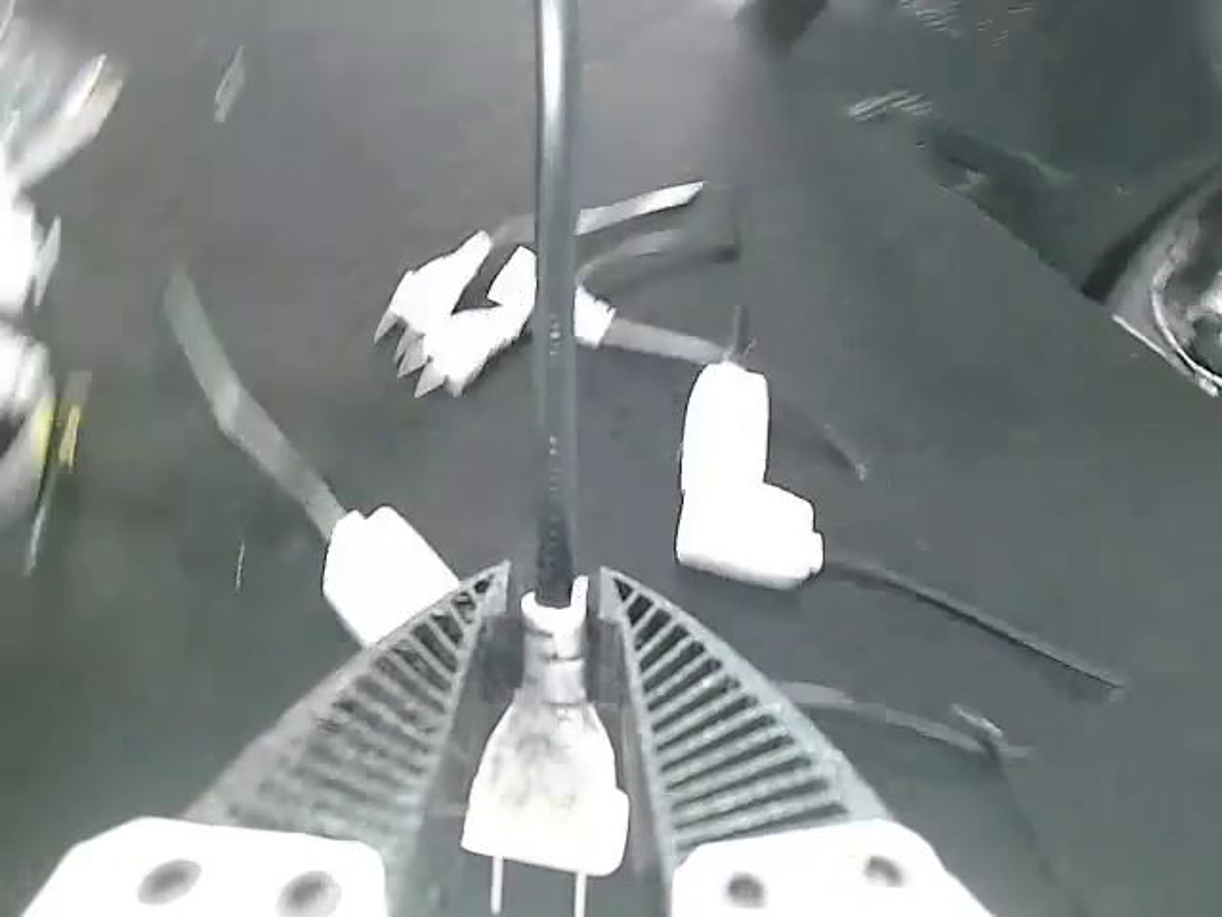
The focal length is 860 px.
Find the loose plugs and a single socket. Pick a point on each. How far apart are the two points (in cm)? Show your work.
Loose plugs: at (449, 316), depth ~ 35.0 cm
Single socket: at (384, 570), depth ~ 29.0 cm
Difference in the image plane ~ 9.5 cm
Depth difference = 35.0 - 29.0 = 6.0 cm
Total distance = sqrt(difference in the image plane**2 + depth difference**2) = sqrt(9.5**2 + 6.0**2) = 11.2 cm
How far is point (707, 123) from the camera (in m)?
0.43
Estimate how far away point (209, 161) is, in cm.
36.3
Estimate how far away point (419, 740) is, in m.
0.09
